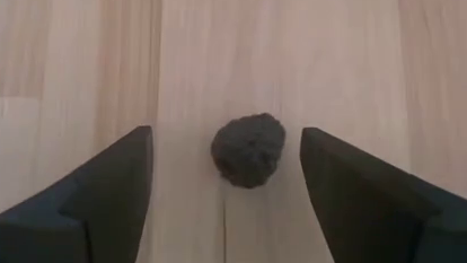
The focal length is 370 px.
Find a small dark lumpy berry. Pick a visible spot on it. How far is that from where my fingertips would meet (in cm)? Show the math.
Where the fingertips would meet: pixel (233, 147), depth ≈ 10.9 cm
Small dark lumpy berry: pixel (248, 142), depth ≈ 11.9 cm
Forward = object depth - fingertip depth = 11.9 - 10.9 = 1.0 cm
Right of the fingertips ≈ 0.6 cm
Down from the fingertips ≈ 0.0 cm
Distance = sqrt(forward^2 + right^2 + down^2) = sqrt(1.0^2 + 0.6^2 + 0.0^2) = 1.2 cm
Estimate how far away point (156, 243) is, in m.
0.132
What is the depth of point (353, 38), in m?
0.142
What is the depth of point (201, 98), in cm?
14.1
